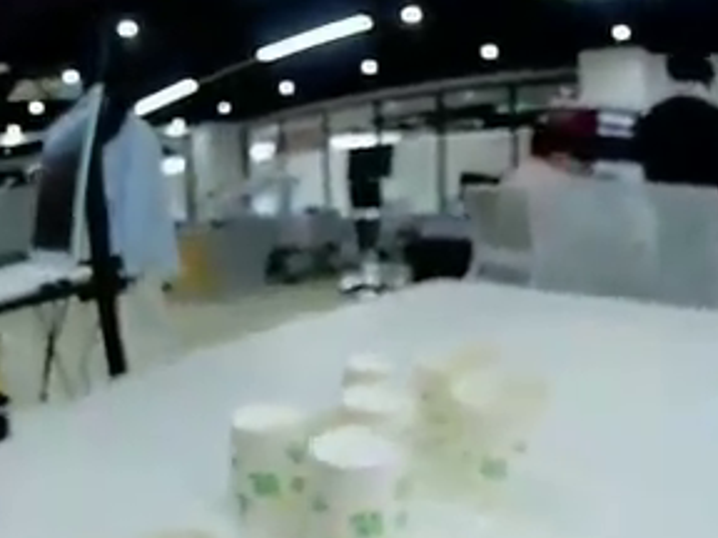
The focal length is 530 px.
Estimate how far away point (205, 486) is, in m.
0.40
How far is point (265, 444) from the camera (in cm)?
31.2
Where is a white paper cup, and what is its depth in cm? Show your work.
Pixel: (360, 486)
Edge pixels: (310, 495), (407, 495)
Size in the image = 407 - 310 = 97 px
Real size ~ 5.3 cm
Depth = focal length * real size / size in the image = 530 * 5.3 / 97 = 29.0 cm
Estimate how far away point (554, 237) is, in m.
1.13
